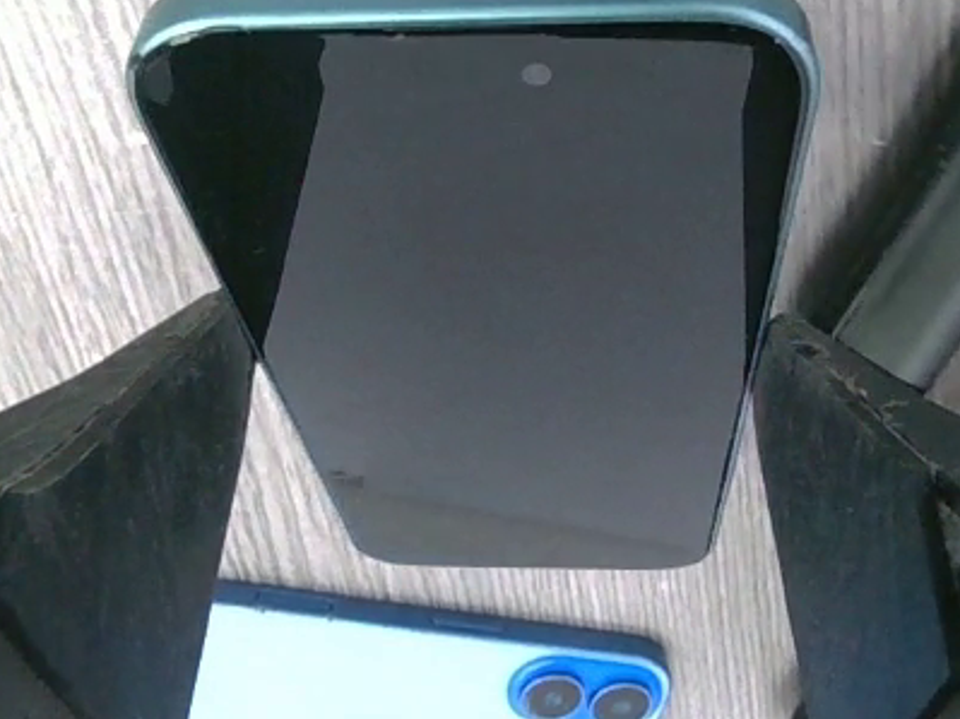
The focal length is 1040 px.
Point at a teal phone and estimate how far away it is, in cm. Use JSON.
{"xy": [477, 150], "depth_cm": 11.1}
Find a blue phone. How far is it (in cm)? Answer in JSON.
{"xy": [357, 691], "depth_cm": 24.8}
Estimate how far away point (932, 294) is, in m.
0.197
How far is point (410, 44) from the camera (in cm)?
9.9
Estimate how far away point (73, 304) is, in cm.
20.4
